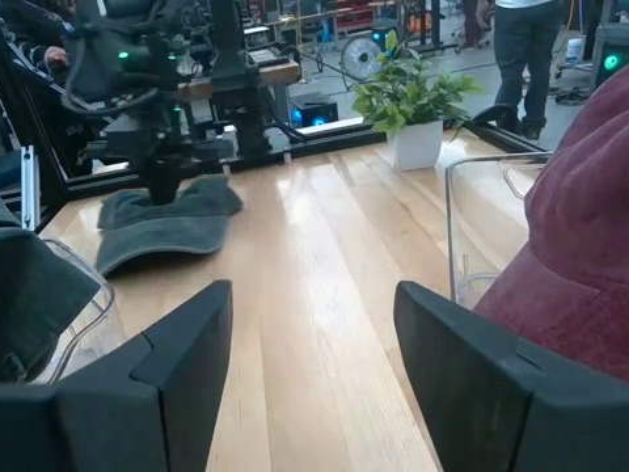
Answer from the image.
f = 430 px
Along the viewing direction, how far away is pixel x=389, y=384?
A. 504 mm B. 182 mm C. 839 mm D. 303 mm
D. 303 mm
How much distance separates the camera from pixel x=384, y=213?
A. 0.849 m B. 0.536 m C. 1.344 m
B. 0.536 m
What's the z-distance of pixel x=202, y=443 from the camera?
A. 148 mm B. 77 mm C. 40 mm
B. 77 mm
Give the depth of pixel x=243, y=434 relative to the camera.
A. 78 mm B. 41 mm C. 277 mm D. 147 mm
C. 277 mm
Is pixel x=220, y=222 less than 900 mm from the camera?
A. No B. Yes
B. Yes
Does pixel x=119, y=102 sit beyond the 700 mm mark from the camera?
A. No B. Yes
A. No
